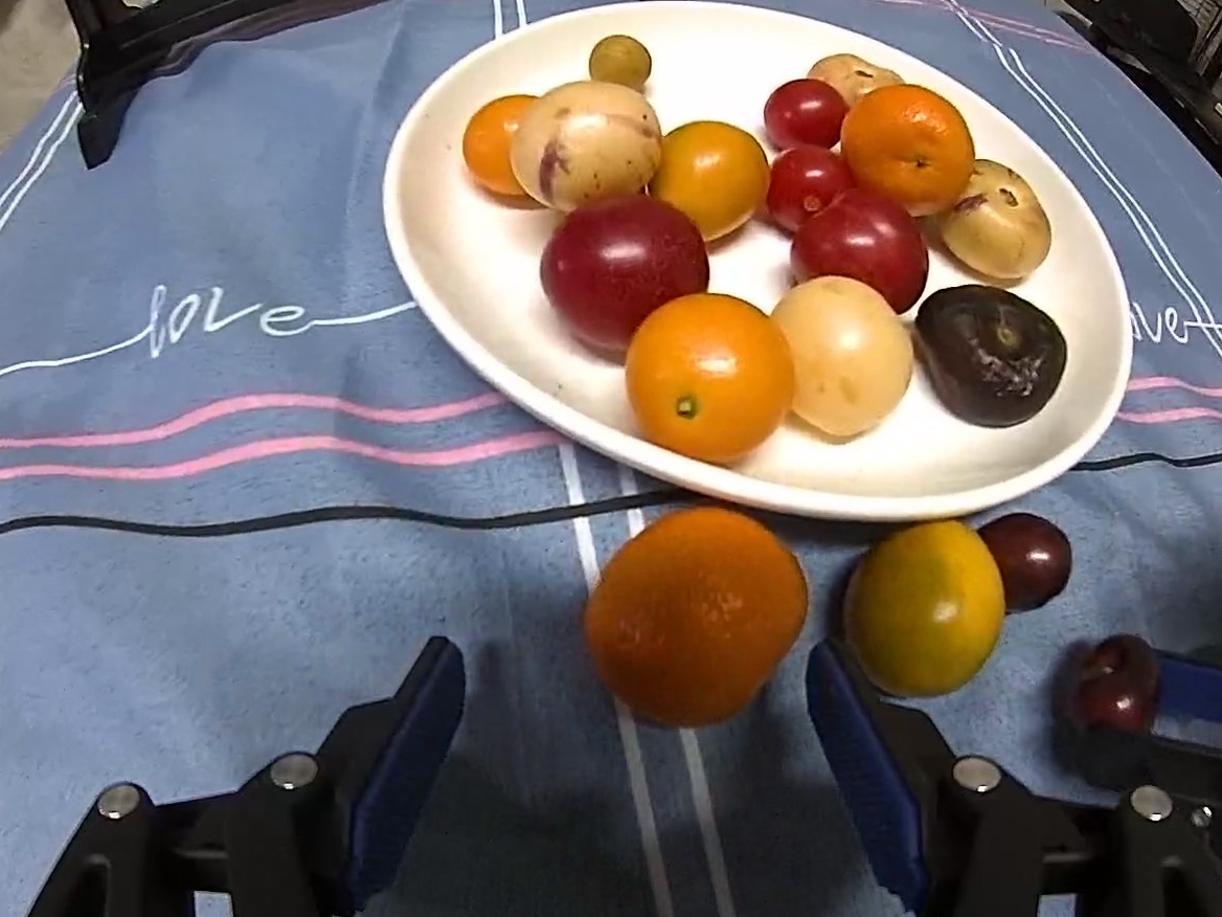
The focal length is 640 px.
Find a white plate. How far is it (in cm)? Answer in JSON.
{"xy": [467, 256], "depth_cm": 17.4}
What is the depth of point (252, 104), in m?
0.232
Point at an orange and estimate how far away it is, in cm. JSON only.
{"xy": [694, 616], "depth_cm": 11.1}
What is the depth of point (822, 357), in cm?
14.2
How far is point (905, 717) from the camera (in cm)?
8.9
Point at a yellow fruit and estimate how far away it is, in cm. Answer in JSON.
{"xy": [926, 597], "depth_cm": 12.3}
